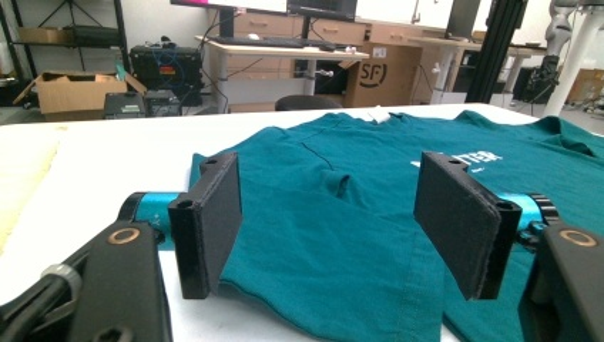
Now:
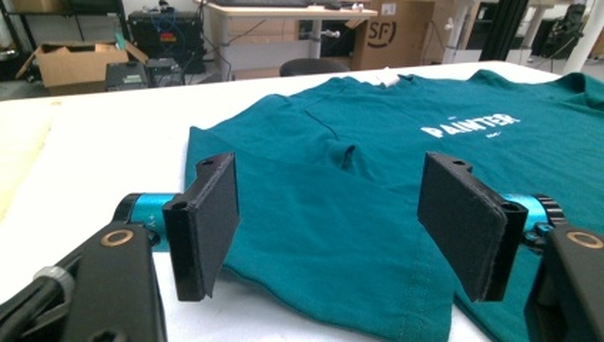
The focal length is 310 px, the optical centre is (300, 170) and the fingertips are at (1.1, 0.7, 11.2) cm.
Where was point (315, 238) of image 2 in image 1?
[312, 260]
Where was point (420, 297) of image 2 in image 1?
[411, 316]
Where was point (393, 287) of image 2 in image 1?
[386, 306]
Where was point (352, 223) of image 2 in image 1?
[347, 246]
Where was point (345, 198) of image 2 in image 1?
[340, 224]
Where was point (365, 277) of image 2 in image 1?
[359, 296]
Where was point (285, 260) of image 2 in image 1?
[284, 279]
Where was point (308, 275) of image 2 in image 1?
[305, 294]
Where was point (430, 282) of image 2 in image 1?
[420, 303]
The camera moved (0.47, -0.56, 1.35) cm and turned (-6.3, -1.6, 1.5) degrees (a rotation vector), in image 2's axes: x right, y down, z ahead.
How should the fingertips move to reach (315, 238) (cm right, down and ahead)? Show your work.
Match in image 1: (312, 260)
Lens distortion: small
Corrected for the turn = (312, 260) rotated by (6.3, 1.6, -1.5) degrees = (322, 224)
Disparity in y = 224 - 238 = -14 px
Pixels from centre = 224 - 170 = 54 px
Depth = (focal length * move down - pixels from centre * move ahead) / disparity = (310 * (-0.56) - 54 * 1.35) / (-14) = (-173.6 - 72.9) / (-14) = -246.5 / (-14) = 17.6 cm
Right of the camera = (x - centre x) * depth / focal length = (315 - 300) * 17.6 / 310 = 0.9 cm
Down from the camera = (y - centre y) * depth / focal length = (238 - 170) * 17.6 / 310 = 3.9 cm
From the fingertips = (right, down, depth) - fingertips = (0.9, 3.9, 17.6) - (1.1, 0.7, 11.2) = (-0.2, 3.2, 6.4) cm
Between the fingers? no
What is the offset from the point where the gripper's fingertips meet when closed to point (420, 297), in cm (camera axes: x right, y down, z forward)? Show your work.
Match in image 1: (411, 316)
Lens distortion: small
Corrected for the turn = (411, 316) rotated by (6.3, 1.6, -1.5) degrees = (419, 275)
Disparity in y = 275 - 297 = -22 px
Pixels from centre = 275 - 170 = 105 px
Depth = (focal length * move down - pixels from centre * move ahead) / disparity = (310 * (-0.56) - 105 * 1.35) / (-22) = (-173.6 - 141.75) / (-22) = -315.35 / (-22) = 14.3 cm
Right of the camera = (x - centre x) * depth / focal length = (420 - 300) * 14.3 / 310 = 5.5 cm
Down from the camera = (y - centre y) * depth / focal length = (297 - 170) * 14.3 / 310 = 5.9 cm
From the fingertips = (right, down, depth) - fingertips = (5.5, 5.9, 14.3) - (1.1, 0.7, 11.2) = (4.4, 5.2, 3.1) cm
Between the fingers? no
